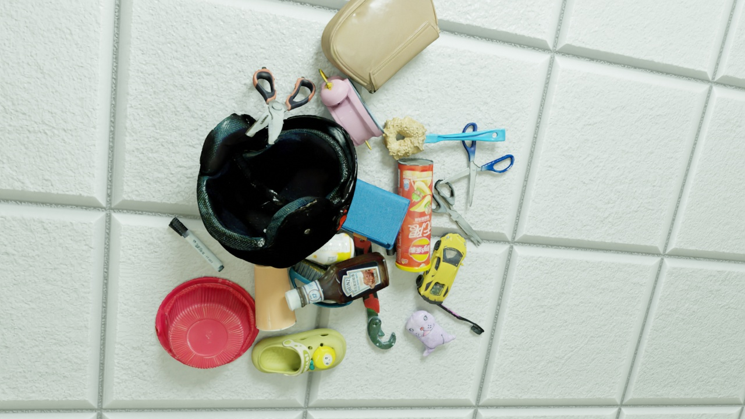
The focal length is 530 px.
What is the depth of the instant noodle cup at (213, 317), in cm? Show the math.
Edges: (155, 330), (258, 330)
Physical span across the line of sight ≈ 19.4 cm
Span in the image = 258 − 155 = 103 px
Depth = focal length × physical span ÷ span in the image = 530 × 19.4 ÷ 103 = 99.8 cm
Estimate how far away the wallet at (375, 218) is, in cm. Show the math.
Edges: (351, 203), (402, 224)
Physical span across the line of sight ≈ 10.5 cm
Span in the image = √((402 − 351)² + (224 − 203)²) = 55 px
Depth = focal length × physical span ÷ span in the image = 530 × 10.5 ÷ 55 = 101.2 cm
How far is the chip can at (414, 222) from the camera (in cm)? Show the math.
Edges: (416, 158), (412, 272)
Physical span across the line of sight ≈ 22.3 cm
Span in the image = √((416 − 412)² + (272 − 158)²) = 114 px
Depth = focal length × physical span ÷ span in the image = 530 × 22.3 ÷ 114 = 103.7 cm
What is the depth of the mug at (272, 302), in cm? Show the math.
Edges: (272, 267), (275, 331)
Physical span across the line of sight ≈ 12.2 cm
Span in the image = √((275 − 272)² + (331 − 267)²) = 64 px
Depth = focal length × physical span ÷ span in the image = 530 × 12.2 ÷ 64 = 101.0 cm
